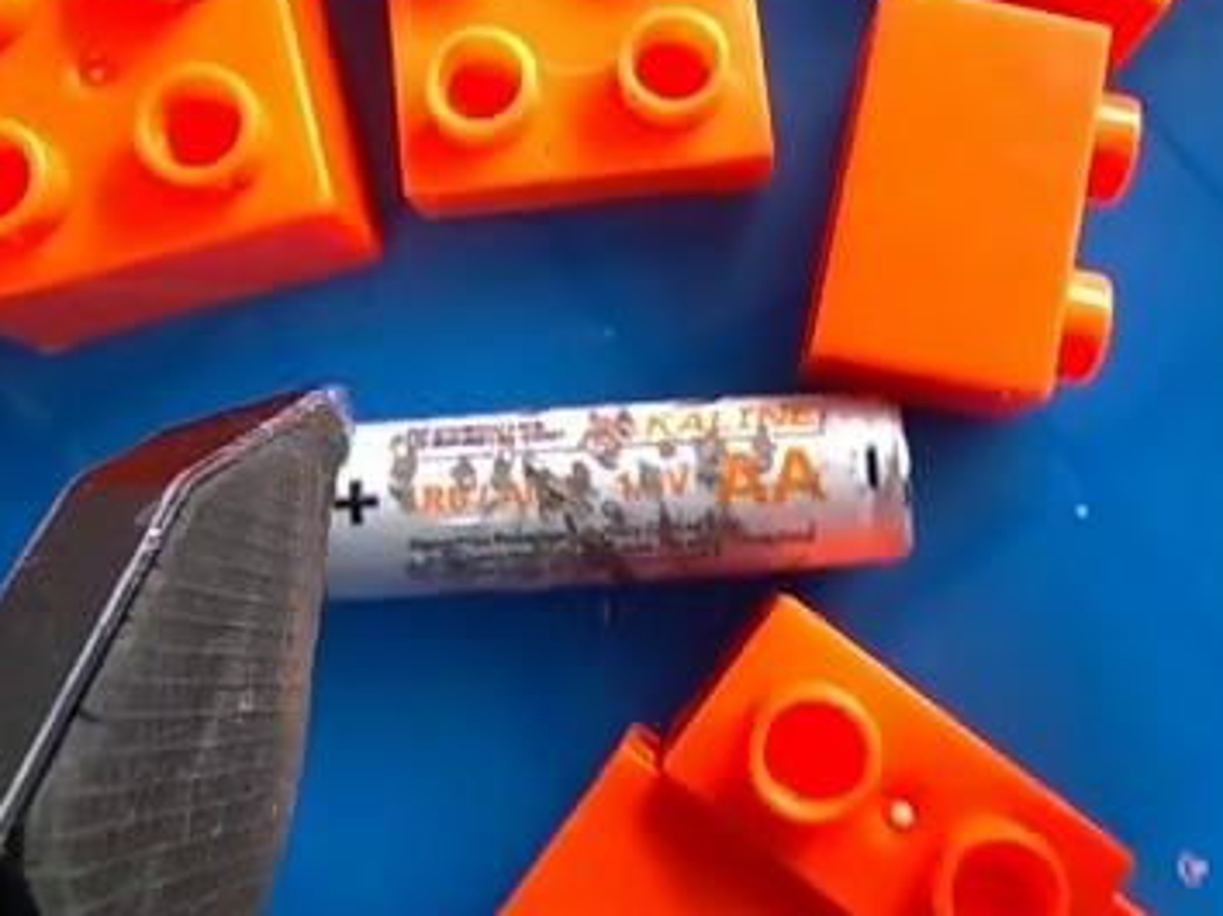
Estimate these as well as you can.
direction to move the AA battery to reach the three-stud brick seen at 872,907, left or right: right
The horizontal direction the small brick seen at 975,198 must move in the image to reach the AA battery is left.
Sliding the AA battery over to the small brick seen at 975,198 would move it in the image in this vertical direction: up.
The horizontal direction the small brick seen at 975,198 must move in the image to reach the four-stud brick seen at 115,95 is left.
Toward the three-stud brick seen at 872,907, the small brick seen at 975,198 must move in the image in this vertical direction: down.
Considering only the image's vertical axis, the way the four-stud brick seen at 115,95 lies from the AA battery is up.
